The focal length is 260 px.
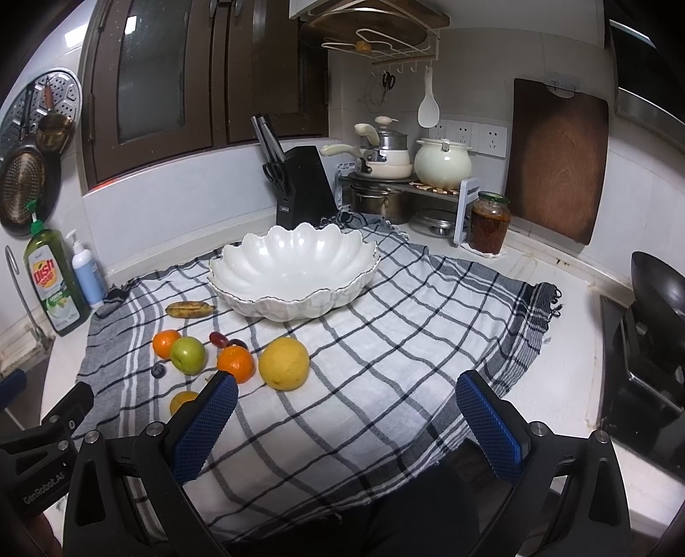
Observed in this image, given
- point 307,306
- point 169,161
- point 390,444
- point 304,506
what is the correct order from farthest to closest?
point 169,161, point 307,306, point 390,444, point 304,506

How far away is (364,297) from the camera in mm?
435

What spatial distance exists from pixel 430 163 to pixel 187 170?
0.604m

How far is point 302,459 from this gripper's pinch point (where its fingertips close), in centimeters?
15.4

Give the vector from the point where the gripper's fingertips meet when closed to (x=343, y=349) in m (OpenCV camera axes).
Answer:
(-0.005, 0.033, 0.207)

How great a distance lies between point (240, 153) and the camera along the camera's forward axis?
576 millimetres

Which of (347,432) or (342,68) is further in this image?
(342,68)

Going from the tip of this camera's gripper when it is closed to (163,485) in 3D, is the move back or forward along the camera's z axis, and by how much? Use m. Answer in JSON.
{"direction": "back", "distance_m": 0.090}

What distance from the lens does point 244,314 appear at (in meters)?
0.355

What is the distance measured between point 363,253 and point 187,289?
13.86 inches

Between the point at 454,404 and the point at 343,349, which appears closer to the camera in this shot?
the point at 454,404

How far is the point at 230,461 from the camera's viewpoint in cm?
20.0

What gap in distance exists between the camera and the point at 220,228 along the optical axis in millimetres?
624

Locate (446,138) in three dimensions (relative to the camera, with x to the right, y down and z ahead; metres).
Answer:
(0.302, -0.470, 0.653)

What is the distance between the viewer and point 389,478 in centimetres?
23.5

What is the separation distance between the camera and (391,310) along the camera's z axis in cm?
40.2

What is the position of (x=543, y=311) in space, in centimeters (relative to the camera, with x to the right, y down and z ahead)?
(35.7, 3.0, 38.0)

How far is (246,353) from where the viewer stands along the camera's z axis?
0.286 metres

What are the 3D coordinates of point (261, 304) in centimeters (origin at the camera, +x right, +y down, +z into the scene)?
(-10.3, 1.1, 31.0)

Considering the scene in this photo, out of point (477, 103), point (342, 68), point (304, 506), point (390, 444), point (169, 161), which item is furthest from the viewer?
point (342, 68)

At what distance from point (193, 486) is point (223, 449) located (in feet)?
0.178

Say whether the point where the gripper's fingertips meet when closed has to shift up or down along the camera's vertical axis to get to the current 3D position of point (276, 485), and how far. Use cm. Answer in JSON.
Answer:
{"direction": "down", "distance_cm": 13.7}

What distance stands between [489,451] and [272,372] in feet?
0.743

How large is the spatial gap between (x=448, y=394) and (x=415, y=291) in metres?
0.215

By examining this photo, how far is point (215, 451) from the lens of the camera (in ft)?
0.676

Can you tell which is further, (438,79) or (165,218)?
(438,79)

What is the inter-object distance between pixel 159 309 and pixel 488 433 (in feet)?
1.702
